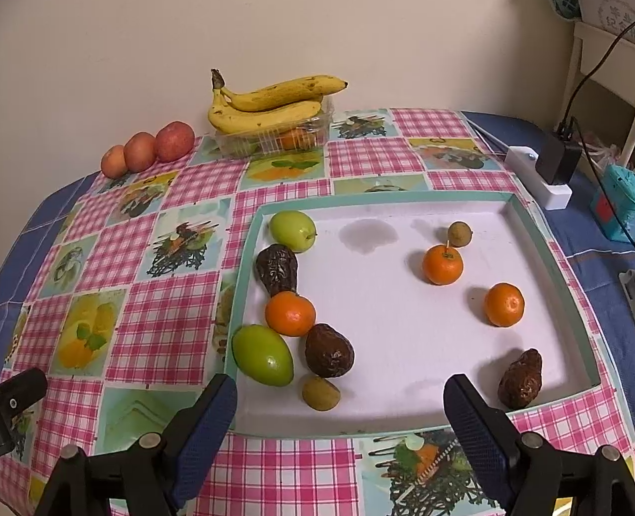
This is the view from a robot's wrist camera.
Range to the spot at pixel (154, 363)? Roughly 24.8 cm
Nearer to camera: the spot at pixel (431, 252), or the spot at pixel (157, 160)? The spot at pixel (431, 252)
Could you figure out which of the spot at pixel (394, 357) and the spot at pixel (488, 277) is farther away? The spot at pixel (488, 277)
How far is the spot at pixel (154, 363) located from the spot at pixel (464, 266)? Roughly 30.9 cm
